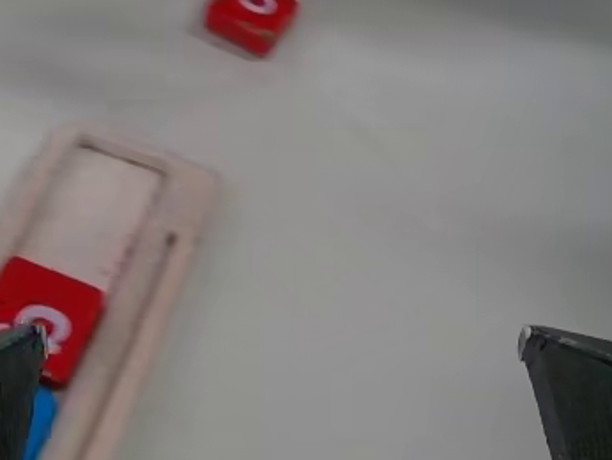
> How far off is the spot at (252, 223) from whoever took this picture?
0.224 meters
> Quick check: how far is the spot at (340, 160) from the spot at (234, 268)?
0.063 meters
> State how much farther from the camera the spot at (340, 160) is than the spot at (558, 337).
0.155 meters
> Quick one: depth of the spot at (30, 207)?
0.203 meters
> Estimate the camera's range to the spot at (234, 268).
0.212 meters
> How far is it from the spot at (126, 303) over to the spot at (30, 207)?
0.043 meters
